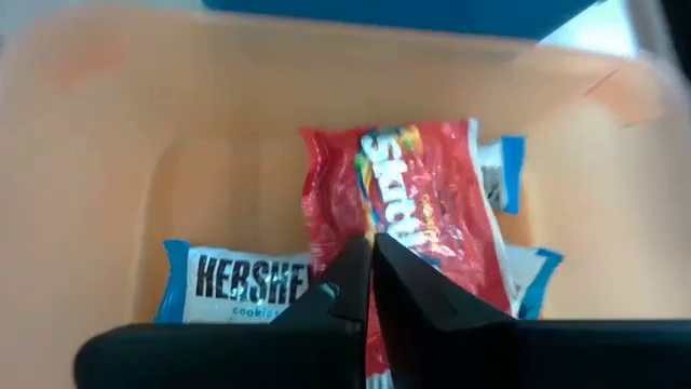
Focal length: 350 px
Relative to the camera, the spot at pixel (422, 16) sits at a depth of 15 cm.
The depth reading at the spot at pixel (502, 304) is 12 cm.
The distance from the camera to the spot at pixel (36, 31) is 15 cm.
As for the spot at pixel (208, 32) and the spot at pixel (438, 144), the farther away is the spot at pixel (208, 32).
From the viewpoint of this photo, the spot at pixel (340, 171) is 13 cm away.
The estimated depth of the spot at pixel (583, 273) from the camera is 16 cm.
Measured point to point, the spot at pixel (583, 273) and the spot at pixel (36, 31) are 27 cm apart.
